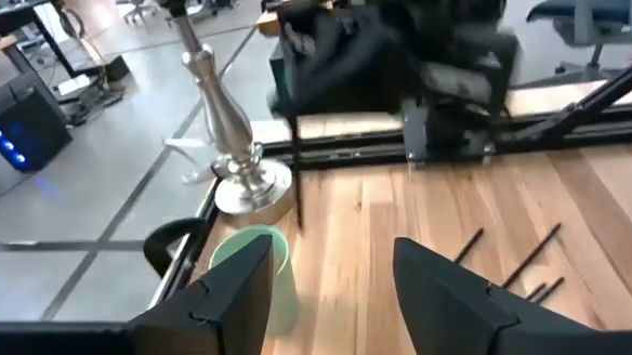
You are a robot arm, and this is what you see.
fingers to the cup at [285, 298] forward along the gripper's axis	8.0 inches
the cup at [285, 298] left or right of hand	Left
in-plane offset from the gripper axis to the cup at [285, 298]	Left 1.1 inches, then down 6.3 inches
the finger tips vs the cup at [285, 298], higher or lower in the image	Higher
